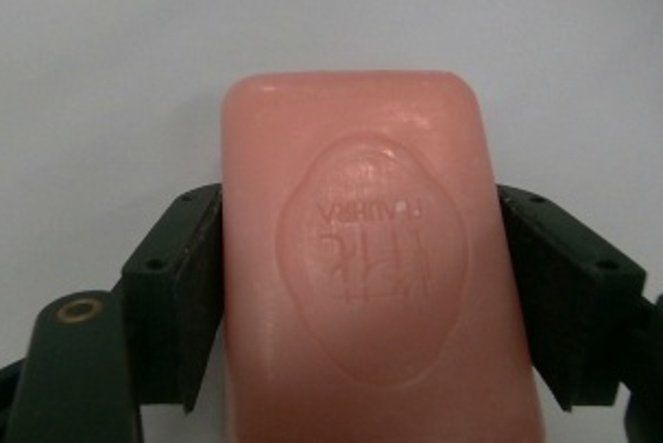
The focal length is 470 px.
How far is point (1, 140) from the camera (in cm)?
11.3
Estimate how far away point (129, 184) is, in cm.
11.1
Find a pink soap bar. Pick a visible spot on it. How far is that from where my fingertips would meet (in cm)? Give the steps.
Where the fingertips would meet: at (350, 219), depth ≈ 11.2 cm
Pink soap bar: at (380, 365), depth ≈ 7.2 cm
Forward = object depth − fingertip depth = 7.2 − 11.2 = -4.0 cm
Right of the fingertips ≈ 0.1 cm
Down from the fingertips ≈ 2.0 cm
Total distance = √(forward² + right² + down²) = √((-4.0)² + 0.1² + 2.0²) = 4.5 cm
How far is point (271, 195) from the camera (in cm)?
7.8
